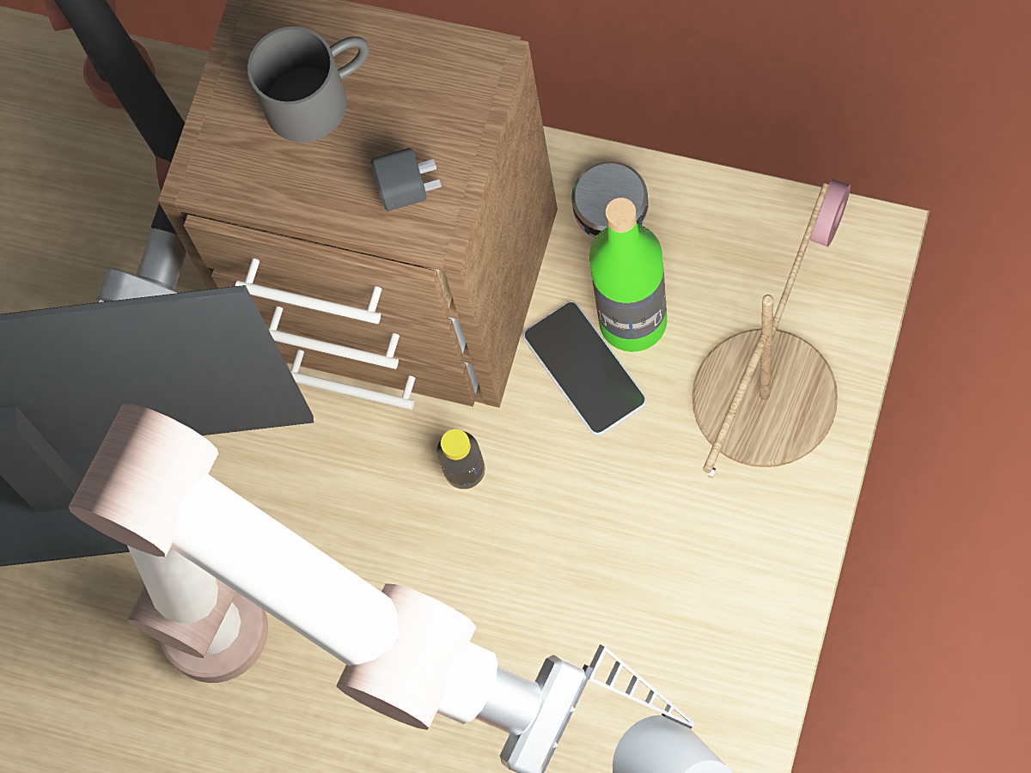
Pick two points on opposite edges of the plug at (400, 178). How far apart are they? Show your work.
Real size ≈ 6.0 cm
Edge pixels: (377, 185), (435, 168)
Apparent size = √((435 − 377)² + (185 − 168)²) = 60 px
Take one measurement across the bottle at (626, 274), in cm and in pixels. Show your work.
Real size ≈ 7.5 cm
Edge pixels: (592, 278), (664, 271)
Apparent size = √((664 − 592)² + (278 − 271)²) = 72 px
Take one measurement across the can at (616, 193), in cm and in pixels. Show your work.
Real size ≈ 8.3 cm
Edge pixels: (573, 206), (645, 186)
Apparent size = √((645 − 573)² + (206 − 186)²) = 75 px
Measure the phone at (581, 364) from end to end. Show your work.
Real size ≈ 15.0 cm
Edge pixels: (546, 316), (623, 421)
Apparent size = √((623 − 546)² + (421 − 316)²) = 130 px
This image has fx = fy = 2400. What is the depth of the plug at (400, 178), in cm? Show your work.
Distance from the camera = focal length × real size ÷ apparent size = 2400 × 6.0 ÷ 60 = 240.0 cm
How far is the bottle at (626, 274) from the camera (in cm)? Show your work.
Distance from the camera = focal length × real size ÷ apparent size = 2400 × 7.5 ÷ 72 = 250.0 cm
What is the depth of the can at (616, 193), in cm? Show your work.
Distance from the camera = focal length × real size ÷ apparent size = 2400 × 8.3 ÷ 75 = 265.6 cm
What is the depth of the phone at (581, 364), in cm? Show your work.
Distance from the camera = focal length × real size ÷ apparent size = 2400 × 15.0 ÷ 130 = 276.9 cm
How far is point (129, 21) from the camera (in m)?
3.79
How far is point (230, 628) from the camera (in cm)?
251.2
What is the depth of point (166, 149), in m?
2.57
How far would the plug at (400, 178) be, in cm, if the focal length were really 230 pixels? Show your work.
Distance from the camera = focal length × real size ÷ apparent size = 230 × 6.0 ÷ 60 = 23.0 cm
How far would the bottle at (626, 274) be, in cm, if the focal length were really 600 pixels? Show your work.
Distance from the camera = focal length × real size ÷ apparent size = 600 × 7.5 ÷ 72 = 62.5 cm
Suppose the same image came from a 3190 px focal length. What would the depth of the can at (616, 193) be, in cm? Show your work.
Distance from the camera = focal length × real size ÷ apparent size = 3190 × 8.3 ÷ 75 = 353.0 cm
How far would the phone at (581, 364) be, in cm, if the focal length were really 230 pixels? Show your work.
Distance from the camera = focal length × real size ÷ apparent size = 230 × 15.0 ÷ 130 = 26.5 cm
